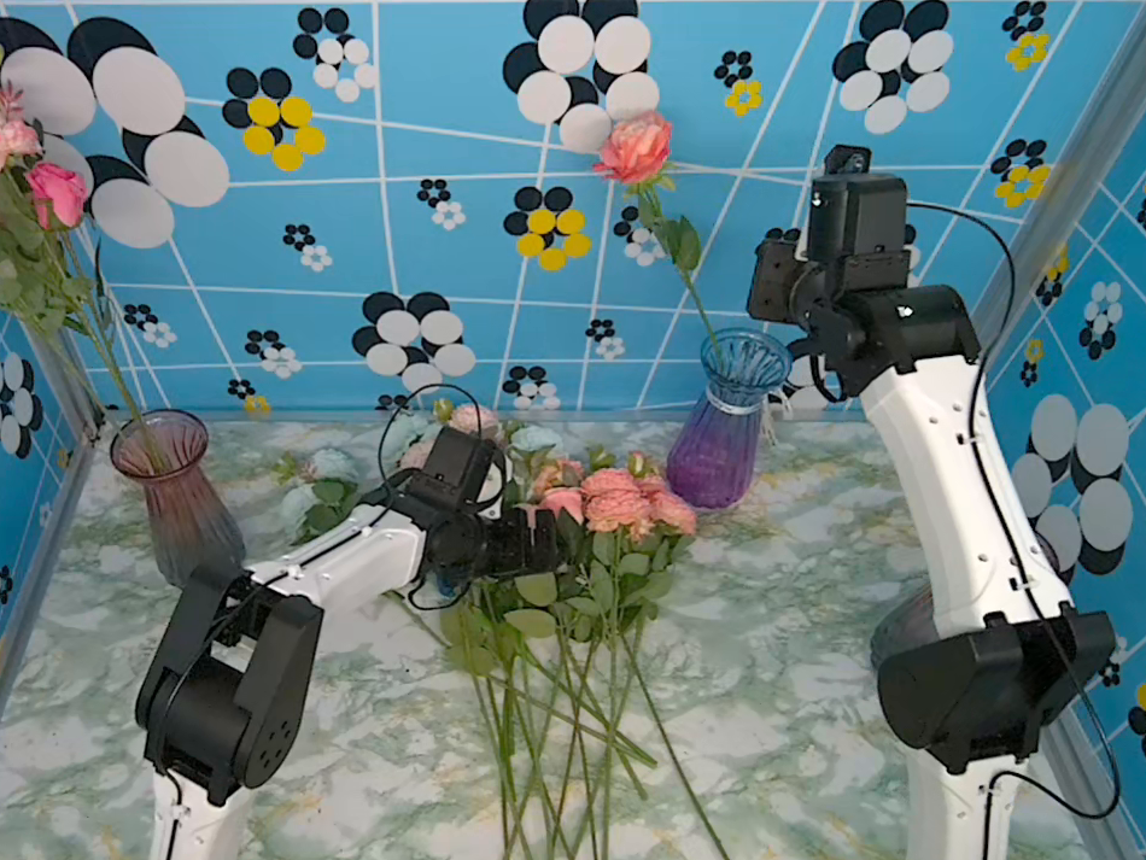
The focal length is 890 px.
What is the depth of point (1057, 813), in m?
0.892
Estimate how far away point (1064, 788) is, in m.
0.920
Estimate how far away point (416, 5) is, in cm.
86.4
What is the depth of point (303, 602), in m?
0.583
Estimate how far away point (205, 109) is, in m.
0.944
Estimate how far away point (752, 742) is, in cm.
93.2
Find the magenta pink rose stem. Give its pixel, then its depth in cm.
(57, 192), 79.8 cm
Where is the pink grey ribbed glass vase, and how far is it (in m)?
(199, 548), 0.992 m
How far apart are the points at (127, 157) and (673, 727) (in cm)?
85.8
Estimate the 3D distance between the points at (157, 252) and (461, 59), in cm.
42.7
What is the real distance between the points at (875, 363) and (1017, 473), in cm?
65.9
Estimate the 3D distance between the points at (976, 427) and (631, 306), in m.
0.605
